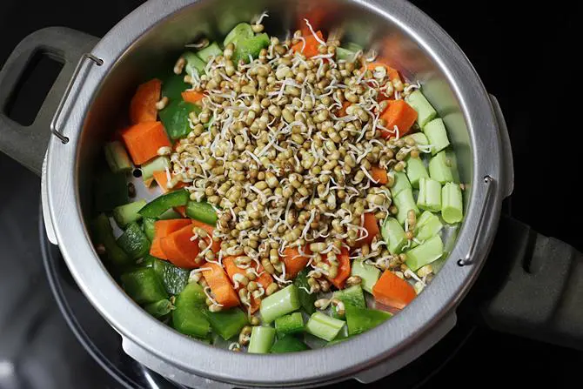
| grip width for the chopped carrot piece near (144, 140) (millimetres) | 21 |
| depth to the chopped carrot piece near (144, 140) (millimetres) | 531 |
